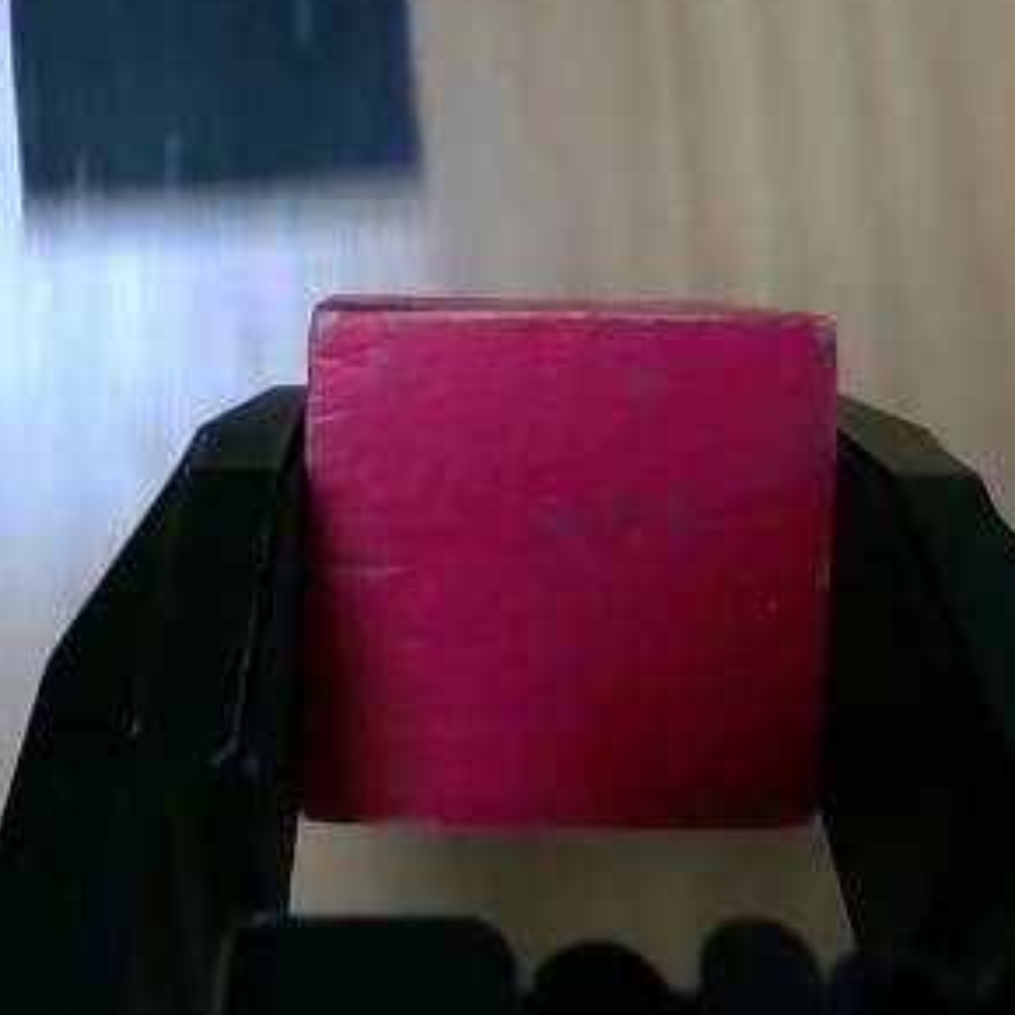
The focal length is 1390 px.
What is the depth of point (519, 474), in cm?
11.1
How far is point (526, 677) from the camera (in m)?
0.11
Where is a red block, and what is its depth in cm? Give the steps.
Location: (572, 558)
Edge pixels: (534, 829), (558, 305)
Size in the image = √((558 - 534)² + (829 - 305)²) = 525 px
Real size ≈ 4.3 cm
Depth = focal length × real size / size in the image = 1390 × 4.3 / 525 = 11.4 cm
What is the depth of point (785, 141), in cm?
17.0
